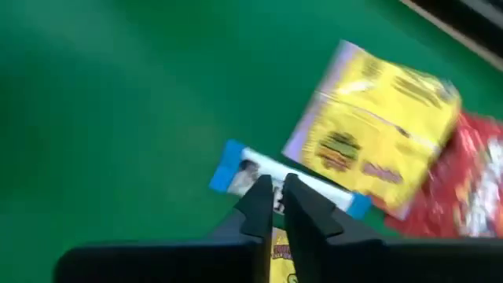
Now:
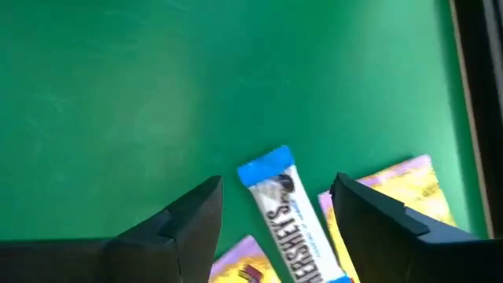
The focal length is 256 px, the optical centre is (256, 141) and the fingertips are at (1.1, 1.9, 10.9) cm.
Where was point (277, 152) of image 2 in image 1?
[229, 149]
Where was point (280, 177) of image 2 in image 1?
[243, 165]
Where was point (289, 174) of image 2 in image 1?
[246, 158]
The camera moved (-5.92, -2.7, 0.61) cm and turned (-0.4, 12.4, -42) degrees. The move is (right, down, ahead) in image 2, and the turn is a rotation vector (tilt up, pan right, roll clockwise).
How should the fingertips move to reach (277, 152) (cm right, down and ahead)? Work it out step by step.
Same point in image 1: (229, 149)
Lens distortion: small
With the camera's turn undone = (229, 149) rotated by (0.4, -12.4, 42) degrees = (178, 107)
Parallax in x = 178 - 277 = -99 px
Pixels from centre = 178 - 256 = -78 px
Depth = (focal length × move right - pixels from centre × move ahead) / parallax = (256 × (-5.92) - (-78) × 0.61) / (-99) = (-1515.52 - (-47.58)) / (-99) = -1467.94 / (-99) = 14.8 cm
Right of the camera = (x - centre x) × depth / focal length = (277 - 256) × 14.8 / 256 = 1.2 cm
Down from the camera = (y - centre y) × depth / focal length = (152 - 141) × 14.8 / 256 = 0.6 cm
From the fingertips = (right, down, depth) - fingertips = (1.2, 0.6, 14.8) - (1.1, 1.9, 10.9) = (0.1, -1.3, 3.9) cm
Between the fingers? no
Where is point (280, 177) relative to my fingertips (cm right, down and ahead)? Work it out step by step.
Same point in image 1: (243, 165)
Lens distortion: small
With the camera's turn undone = (243, 165) rotated by (0.4, -12.4, 42) degrees = (178, 129)
Parallax in x = 178 - 280 = -102 px
Pixels from centre = 178 - 256 = -78 px
Depth = (focal length × move right - pixels from centre × move ahead) / parallax = (256 × (-5.92) - (-78) × 0.61) / (-102) = (-1515.52 - (-47.58)) / (-102) = -1467.94 / (-102) = 14.4 cm
Right of the camera = (x - centre x) × depth / focal length = (280 - 256) × 14.4 / 256 = 1.4 cm
Down from the camera = (y - centre y) × depth / focal length = (177 - 141) × 14.4 / 256 = 2.0 cm
From the fingertips = (right, down, depth) - fingertips = (1.4, 2.0, 14.4) - (1.1, 1.9, 10.9) = (0.3, 0.1, 3.5) cm
Between the fingers? no
